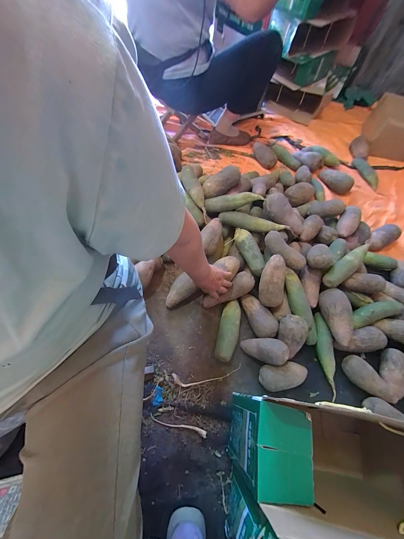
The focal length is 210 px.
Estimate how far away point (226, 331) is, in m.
0.64
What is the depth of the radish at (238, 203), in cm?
73.9
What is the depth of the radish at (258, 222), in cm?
74.5
